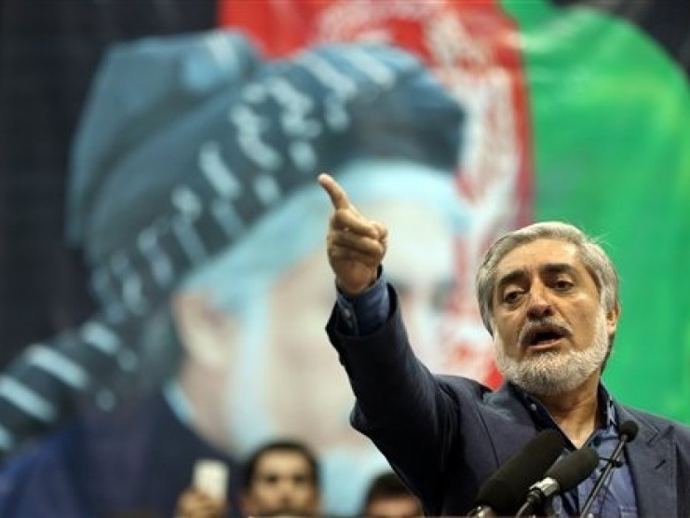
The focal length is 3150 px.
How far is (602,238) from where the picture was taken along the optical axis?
10152mm

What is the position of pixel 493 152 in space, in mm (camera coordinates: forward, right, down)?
(10646, 503, -360)

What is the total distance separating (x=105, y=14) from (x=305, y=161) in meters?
0.89

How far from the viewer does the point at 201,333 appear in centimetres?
1067

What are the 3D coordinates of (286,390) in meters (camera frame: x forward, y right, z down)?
(10.57, -0.20, 0.44)

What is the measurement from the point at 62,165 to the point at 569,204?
5.82 feet

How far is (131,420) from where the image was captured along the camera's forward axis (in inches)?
422

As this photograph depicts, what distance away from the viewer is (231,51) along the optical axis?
10.9 m

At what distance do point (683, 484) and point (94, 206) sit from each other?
5932mm

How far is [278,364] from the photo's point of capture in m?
10.6

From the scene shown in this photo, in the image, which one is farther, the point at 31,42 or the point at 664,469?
the point at 31,42

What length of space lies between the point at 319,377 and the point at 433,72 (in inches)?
43.9

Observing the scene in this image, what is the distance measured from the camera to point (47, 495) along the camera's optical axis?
10.6 metres

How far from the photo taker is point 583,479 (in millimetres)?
4526

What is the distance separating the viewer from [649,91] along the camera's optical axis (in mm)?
10620

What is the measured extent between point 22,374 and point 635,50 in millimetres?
2349

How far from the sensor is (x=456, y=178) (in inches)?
419

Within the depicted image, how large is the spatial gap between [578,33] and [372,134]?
30.7 inches

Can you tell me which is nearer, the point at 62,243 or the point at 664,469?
the point at 664,469

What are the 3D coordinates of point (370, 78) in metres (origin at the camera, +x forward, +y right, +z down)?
(10.78, 0.09, -0.62)
